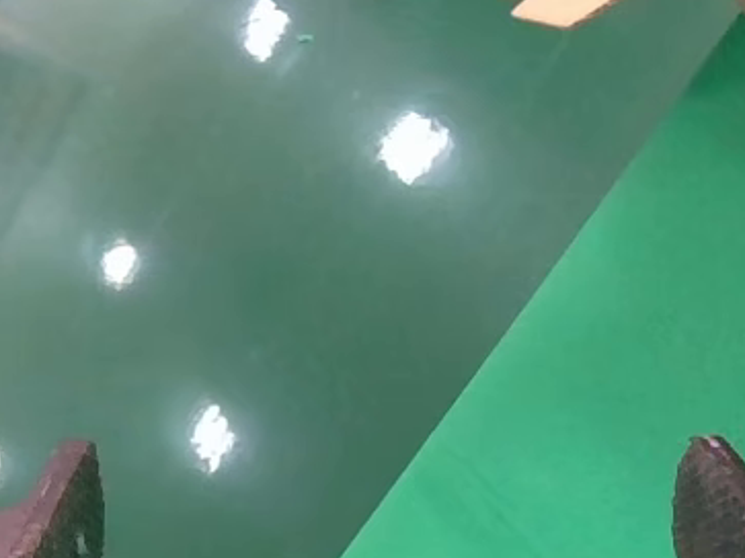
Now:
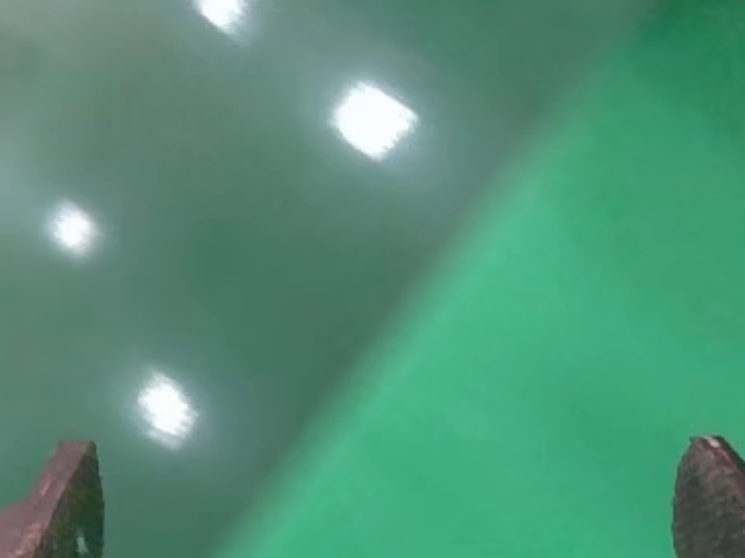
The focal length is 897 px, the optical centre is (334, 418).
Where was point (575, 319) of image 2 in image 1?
[629, 363]
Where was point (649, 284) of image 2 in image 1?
[703, 329]
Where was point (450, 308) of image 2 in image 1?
[503, 352]
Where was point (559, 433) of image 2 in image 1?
[615, 477]
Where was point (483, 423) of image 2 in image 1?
[538, 466]
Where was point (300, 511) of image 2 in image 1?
[356, 551]
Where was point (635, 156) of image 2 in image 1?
[686, 203]
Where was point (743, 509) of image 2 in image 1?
on the gripper
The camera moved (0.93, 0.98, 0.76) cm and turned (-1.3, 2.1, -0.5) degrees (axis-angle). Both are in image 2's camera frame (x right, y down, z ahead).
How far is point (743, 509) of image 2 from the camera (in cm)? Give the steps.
In image 1: it moves with the camera, so can't triangulate
Estimated depth ≈ 13.4 cm
